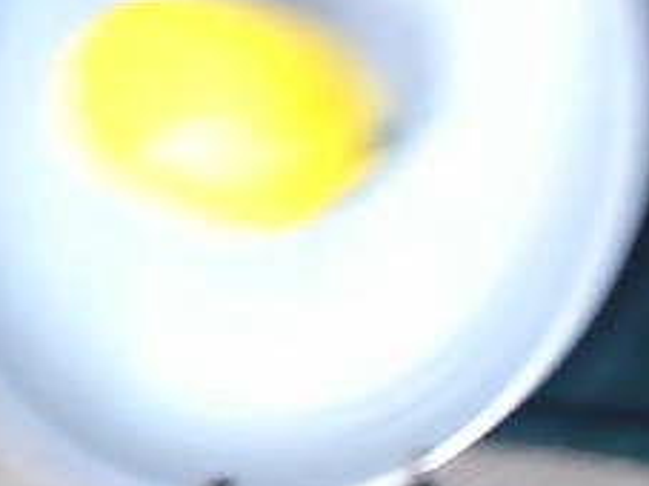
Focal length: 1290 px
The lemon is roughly 4.9cm across.
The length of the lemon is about 7.0cm.
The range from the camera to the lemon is 26.7cm.
